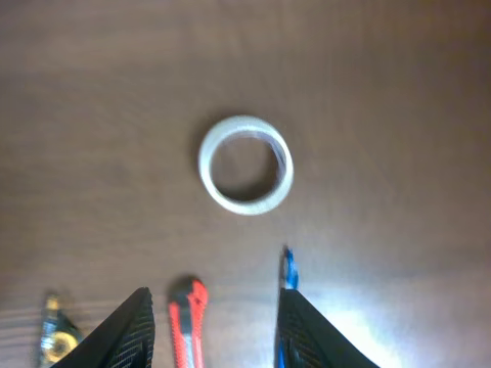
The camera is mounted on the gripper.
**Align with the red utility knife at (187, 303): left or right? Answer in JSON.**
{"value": "left"}

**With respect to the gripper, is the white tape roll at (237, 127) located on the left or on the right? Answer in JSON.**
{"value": "right"}

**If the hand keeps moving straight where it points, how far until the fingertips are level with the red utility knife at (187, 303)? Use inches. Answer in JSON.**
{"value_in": 7.0}

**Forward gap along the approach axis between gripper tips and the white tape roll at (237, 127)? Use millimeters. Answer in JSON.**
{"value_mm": 263}

